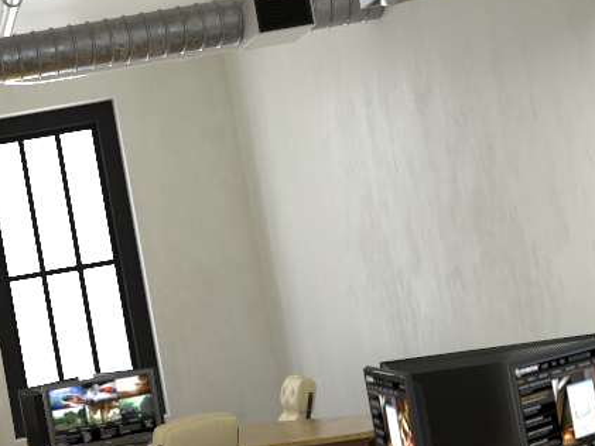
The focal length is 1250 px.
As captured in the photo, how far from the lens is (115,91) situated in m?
13.1

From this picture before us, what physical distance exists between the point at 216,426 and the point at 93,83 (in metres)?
6.23

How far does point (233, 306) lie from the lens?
43.3 feet

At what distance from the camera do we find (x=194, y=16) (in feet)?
29.8

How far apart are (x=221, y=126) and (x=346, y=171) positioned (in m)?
2.99

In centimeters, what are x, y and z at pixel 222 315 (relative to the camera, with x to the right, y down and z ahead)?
(-73, 93, 1314)

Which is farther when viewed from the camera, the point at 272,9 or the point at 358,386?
the point at 358,386

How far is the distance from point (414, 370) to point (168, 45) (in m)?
4.25

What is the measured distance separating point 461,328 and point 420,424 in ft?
14.7

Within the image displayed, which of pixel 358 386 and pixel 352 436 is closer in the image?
pixel 352 436

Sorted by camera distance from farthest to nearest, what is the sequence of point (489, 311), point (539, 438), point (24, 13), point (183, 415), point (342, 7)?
point (183, 415) → point (24, 13) → point (342, 7) → point (489, 311) → point (539, 438)

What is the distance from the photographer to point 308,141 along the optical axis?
37.3ft

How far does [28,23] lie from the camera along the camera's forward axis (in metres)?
11.3

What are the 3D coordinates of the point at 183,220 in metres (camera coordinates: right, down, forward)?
(-1.13, -0.04, 13.12)

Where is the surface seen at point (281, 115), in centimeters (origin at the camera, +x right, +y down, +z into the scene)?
(-16, -97, 1194)

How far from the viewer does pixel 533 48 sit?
7731mm

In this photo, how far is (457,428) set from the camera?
17.7ft

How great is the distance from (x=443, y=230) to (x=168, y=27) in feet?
7.57

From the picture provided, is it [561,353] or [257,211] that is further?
[257,211]

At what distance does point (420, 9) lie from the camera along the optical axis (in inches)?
354

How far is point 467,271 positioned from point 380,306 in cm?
159

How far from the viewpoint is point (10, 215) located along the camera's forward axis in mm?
20312

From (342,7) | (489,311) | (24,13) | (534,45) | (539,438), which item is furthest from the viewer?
(24,13)
